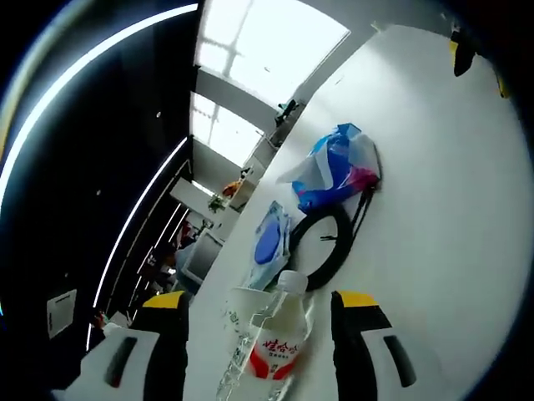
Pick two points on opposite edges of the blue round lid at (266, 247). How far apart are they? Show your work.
Actual size: about 9.2 cm
Edges: (258, 263), (278, 224)
Apparent size = sqrt((278 - 258)^2 + (263 - 224)^2) = 44 px
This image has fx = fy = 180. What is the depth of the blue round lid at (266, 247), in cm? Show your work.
Depth = focal length * actual size / apparent size = 180 * 9.2 / 44 = 37.6 cm
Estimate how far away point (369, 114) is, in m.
0.294
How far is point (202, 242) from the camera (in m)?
1.559
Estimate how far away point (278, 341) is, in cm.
13.7
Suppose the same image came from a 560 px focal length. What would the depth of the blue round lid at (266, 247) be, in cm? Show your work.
Depth = focal length * actual size / apparent size = 560 * 9.2 / 44 = 117.1 cm
